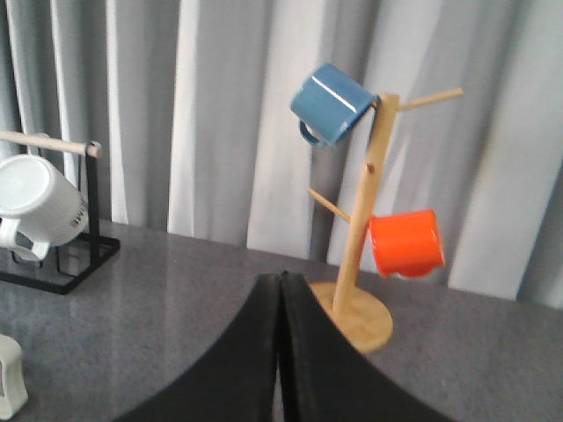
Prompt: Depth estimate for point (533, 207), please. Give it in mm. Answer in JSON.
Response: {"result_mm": 574}

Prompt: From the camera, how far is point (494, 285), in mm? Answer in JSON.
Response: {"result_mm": 637}

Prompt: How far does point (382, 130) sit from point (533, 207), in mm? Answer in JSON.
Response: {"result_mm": 275}

